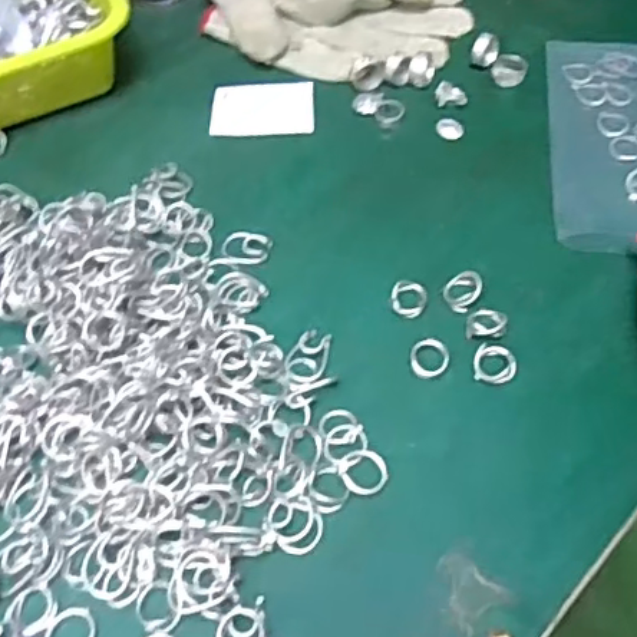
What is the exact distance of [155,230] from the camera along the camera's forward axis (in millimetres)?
515

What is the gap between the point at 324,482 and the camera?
41.6 centimetres

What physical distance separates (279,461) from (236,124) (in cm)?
25.9

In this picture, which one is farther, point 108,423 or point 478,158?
point 478,158

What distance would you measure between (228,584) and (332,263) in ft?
0.63

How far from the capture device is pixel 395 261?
0.49 meters

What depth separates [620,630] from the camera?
40.61 inches

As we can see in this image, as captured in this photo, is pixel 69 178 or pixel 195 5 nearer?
pixel 69 178

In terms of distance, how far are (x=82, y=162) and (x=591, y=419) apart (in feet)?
1.23

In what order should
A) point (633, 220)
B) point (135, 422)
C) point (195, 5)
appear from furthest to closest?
point (195, 5), point (633, 220), point (135, 422)

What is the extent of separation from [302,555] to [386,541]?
0.04 meters

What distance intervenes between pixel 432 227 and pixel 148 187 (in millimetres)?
187

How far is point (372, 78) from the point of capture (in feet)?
1.88

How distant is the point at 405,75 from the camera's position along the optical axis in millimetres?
568

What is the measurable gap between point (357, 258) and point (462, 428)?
0.12 metres

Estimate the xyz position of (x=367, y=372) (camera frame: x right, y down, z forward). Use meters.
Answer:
(0.027, 0.028, 0.451)

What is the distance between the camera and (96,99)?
23.47 inches

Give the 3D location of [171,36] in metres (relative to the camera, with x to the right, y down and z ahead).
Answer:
(-0.119, -0.228, 0.631)

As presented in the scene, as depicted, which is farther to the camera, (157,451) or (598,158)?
(598,158)

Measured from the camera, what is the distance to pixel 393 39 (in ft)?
1.95

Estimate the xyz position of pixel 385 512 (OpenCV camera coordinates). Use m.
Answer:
(0.033, 0.093, 0.410)

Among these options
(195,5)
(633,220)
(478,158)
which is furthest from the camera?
(195,5)

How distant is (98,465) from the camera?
1.374ft
